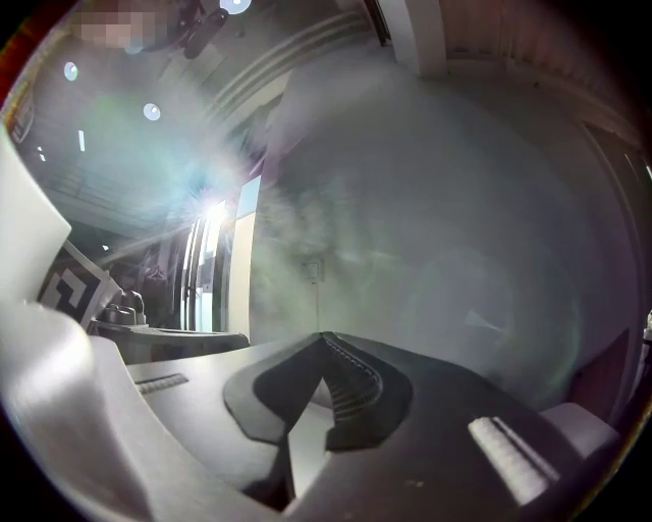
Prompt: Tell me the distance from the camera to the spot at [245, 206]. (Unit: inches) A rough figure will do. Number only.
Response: 61

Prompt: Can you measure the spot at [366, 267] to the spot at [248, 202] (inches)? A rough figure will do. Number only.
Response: 61

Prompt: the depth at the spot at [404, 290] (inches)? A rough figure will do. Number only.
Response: 18

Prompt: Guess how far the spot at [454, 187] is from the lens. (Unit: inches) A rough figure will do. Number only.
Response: 17

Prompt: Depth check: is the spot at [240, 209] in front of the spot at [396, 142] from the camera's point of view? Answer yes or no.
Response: No

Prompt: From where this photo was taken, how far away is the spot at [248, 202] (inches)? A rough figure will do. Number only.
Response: 61

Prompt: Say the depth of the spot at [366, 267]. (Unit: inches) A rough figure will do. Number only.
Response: 21

